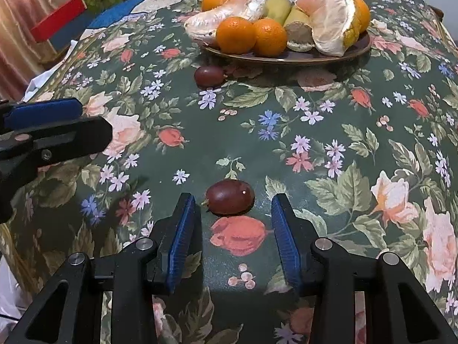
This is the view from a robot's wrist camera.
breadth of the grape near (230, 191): 2.7cm.
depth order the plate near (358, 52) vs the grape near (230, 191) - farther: The plate.
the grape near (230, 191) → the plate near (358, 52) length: 16.1cm.
